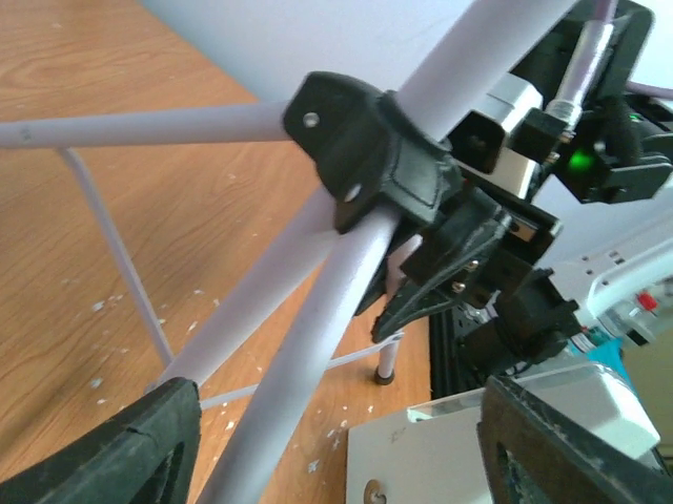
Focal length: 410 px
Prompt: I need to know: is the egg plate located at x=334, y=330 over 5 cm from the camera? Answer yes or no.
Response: not visible

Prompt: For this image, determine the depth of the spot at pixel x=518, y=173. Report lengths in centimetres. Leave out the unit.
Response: 20.7

